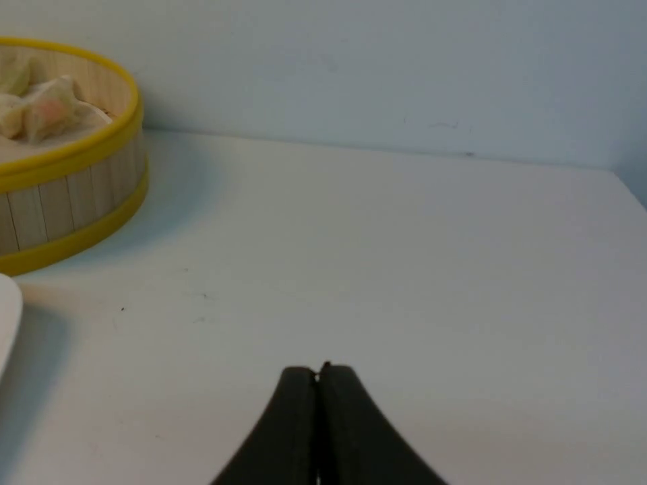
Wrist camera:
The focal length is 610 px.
[INFO] the point at [378, 238] depth: 462 mm.
[INFO] the point at [641, 365] depth: 374 mm.
[INFO] the point at [235, 378] depth: 326 mm.
[INFO] the point at [263, 131] depth: 586 mm.
[INFO] the point at [599, 190] depth: 572 mm.
[INFO] the point at [391, 34] depth: 534 mm.
[INFO] the point at [435, 142] z-depth: 592 mm.
[INFO] distance the point at [435, 142] to the point at [235, 378]: 350 mm.
